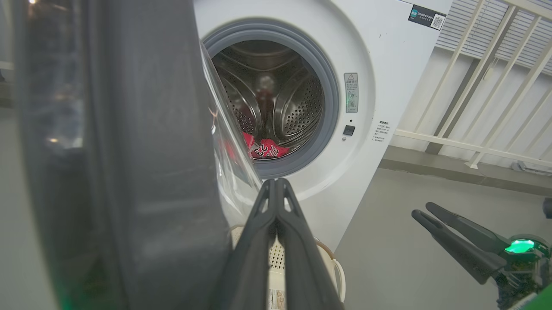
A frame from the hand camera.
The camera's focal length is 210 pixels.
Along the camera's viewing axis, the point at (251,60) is 72.1 centimetres out.
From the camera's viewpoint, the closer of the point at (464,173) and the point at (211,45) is the point at (211,45).
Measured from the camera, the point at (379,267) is 74.6 centimetres away.
